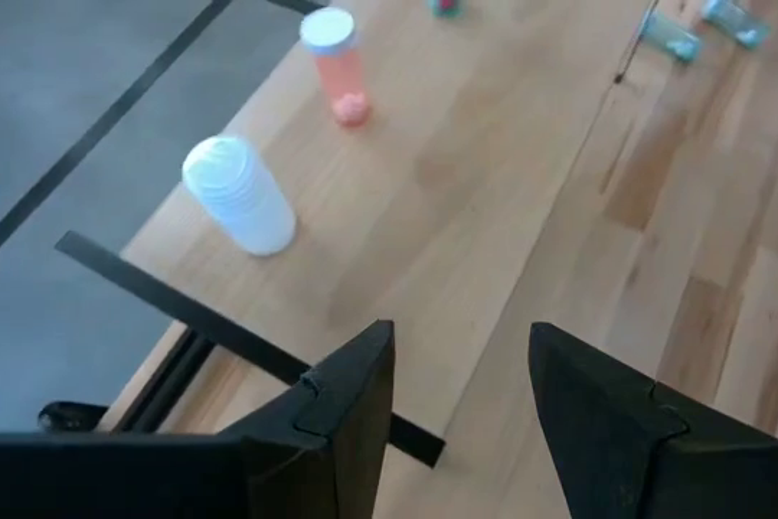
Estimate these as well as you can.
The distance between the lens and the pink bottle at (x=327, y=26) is 225 millimeters.
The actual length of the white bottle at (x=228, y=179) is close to 63 millimeters.
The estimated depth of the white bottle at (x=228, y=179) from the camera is 198 millimeters.
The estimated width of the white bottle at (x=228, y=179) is 33 millimeters.
